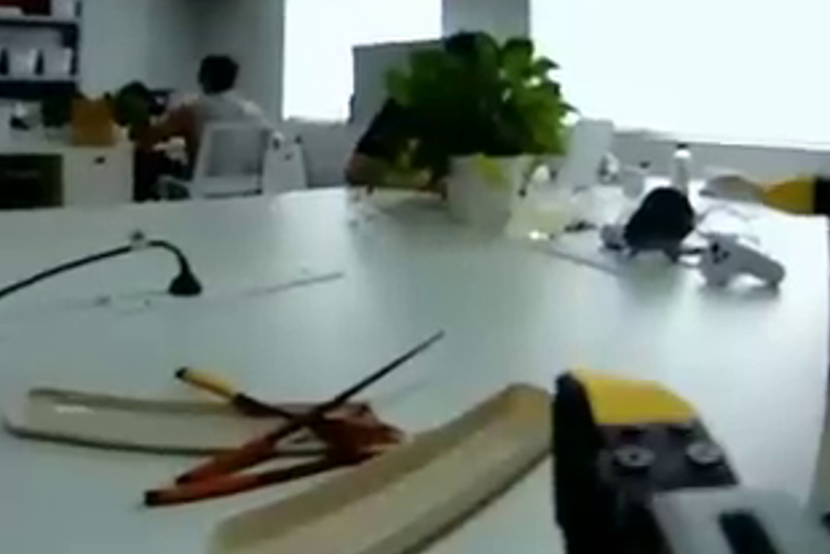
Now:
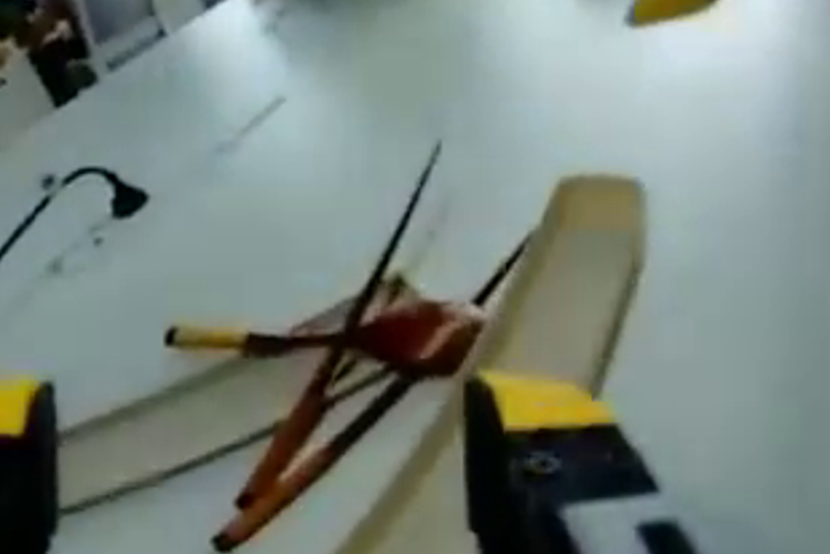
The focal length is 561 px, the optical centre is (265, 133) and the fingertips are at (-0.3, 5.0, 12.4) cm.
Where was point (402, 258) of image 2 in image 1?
[372, 394]
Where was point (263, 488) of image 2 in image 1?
[201, 478]
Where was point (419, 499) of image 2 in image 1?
[318, 522]
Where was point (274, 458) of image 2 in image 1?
[217, 466]
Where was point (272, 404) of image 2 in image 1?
[234, 437]
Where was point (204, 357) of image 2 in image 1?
[201, 394]
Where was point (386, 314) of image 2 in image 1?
[348, 420]
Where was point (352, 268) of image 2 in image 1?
[328, 388]
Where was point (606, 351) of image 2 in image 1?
[498, 491]
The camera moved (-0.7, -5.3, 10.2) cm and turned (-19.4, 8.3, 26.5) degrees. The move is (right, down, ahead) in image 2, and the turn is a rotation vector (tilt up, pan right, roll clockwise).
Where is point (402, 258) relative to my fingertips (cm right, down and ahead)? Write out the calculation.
Match in image 1: (372, 394)
Lens distortion: too large to triangulate
Depth by eye: about 30.8 cm
Right of the camera: about 7.8 cm
Down from the camera: about 7.1 cm
Offset = (right, down, depth) - fingertips = (7.8, 7.1, 30.8) - (-0.3, 5.0, 12.4) = (8.1, 2.1, 18.4) cm
Between the fingers? no
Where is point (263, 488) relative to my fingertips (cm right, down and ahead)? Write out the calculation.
Match in image 1: (201, 478)
Lens distortion: significant, but it mostly cancels in the depth
Without the rotation = (201, 478) rotated by (19.4, -8.3, -26.5) degrees = (235, 272)
Shift in y = 272 - 488 = -216 px
Pixels from centre = 272 - 133 = 139 px
Depth = (focal length * move down - pixels from centre * move ahead) / shift = (561 * (-5.3) - 139 * 10.2) / (-216) = (-2973.3 - 1417.8) / (-216) = -4391.1 / (-216) = 20.3 cm
Right of the camera: about -0.1 cm
Down from the camera: about 15.0 cm
Offset = (right, down, depth) - fingertips = (-0.1, 15.0, 20.3) - (-0.3, 5.0, 12.4) = (0.2, 10.0, 7.9) cm
Between the fingers? no
